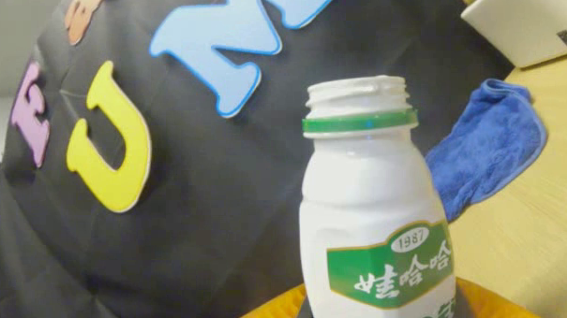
further back: the spot at pixel column 526, row 196 or the spot at pixel column 362, row 236 - The spot at pixel column 526, row 196.
farther object (the spot at pixel column 224, row 142 | the spot at pixel column 560, row 246) - The spot at pixel column 224, row 142.
the spot at pixel column 187, row 165 distance to camera - 64.3 centimetres.
camera range to the spot at pixel column 492, row 227 - 24.9 centimetres.
